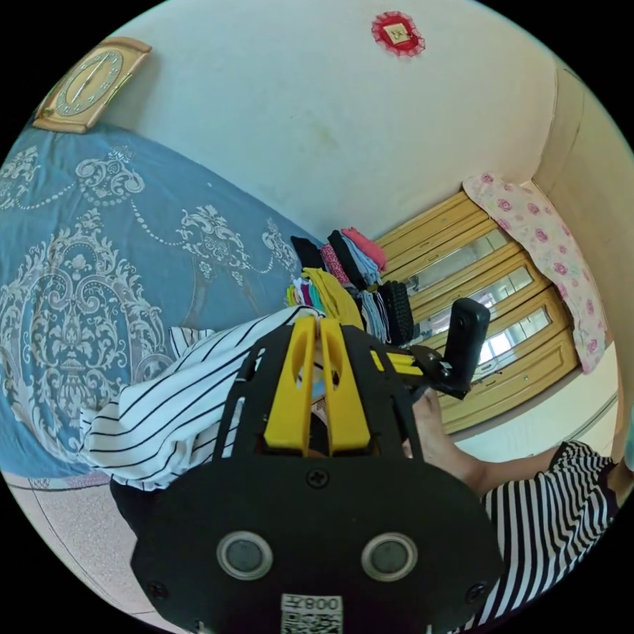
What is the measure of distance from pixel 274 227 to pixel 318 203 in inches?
20.94

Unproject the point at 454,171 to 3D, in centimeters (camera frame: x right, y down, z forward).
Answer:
(141.5, -153.5, 147.8)

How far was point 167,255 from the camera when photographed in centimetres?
53.4

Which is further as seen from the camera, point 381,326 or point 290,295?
point 381,326

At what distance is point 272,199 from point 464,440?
125.27 inches

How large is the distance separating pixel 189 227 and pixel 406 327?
165.9cm

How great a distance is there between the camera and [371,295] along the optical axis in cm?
173.3

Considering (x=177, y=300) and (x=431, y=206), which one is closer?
(x=177, y=300)

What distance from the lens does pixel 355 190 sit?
1.58 meters

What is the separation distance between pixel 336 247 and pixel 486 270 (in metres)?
1.64

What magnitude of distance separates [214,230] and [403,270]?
2.02 metres

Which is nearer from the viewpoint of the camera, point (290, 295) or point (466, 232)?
point (290, 295)

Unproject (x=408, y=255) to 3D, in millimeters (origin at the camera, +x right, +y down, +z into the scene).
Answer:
(1066, -730, 2151)

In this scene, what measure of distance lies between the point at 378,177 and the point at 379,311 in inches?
46.97

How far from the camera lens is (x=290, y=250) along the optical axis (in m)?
1.39

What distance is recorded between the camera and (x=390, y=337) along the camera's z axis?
167.0 centimetres

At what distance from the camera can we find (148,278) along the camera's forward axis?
1.484 feet

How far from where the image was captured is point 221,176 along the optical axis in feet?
3.43

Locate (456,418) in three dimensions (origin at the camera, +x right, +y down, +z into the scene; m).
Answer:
(1.721, 1.214, 1.910)

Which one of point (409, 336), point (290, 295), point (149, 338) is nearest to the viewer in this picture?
point (149, 338)

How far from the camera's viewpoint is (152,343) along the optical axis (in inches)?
15.76

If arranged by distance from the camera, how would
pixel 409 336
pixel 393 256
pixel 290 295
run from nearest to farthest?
pixel 290 295, pixel 409 336, pixel 393 256

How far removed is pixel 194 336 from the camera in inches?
20.12
